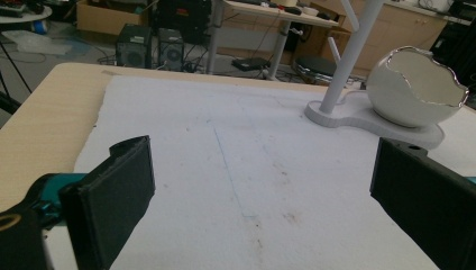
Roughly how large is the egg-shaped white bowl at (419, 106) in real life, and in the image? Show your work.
Real span ≈ 12.5 cm
Edges: (382, 59), (443, 120)
Span in pixels = √((443 - 382)² + (120 - 59)²) = 86 px
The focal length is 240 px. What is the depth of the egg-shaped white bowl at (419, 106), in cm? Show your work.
Depth = focal length · real span / span in pixels = 240 · 12.5 / 86 = 34.9 cm
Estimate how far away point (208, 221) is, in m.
0.190
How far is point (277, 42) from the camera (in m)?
1.944
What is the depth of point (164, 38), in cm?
151.5
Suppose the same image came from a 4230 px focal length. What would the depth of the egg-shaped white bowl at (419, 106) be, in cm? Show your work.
Depth = focal length · real span / span in pixels = 4230 · 12.5 / 86 = 614.8 cm
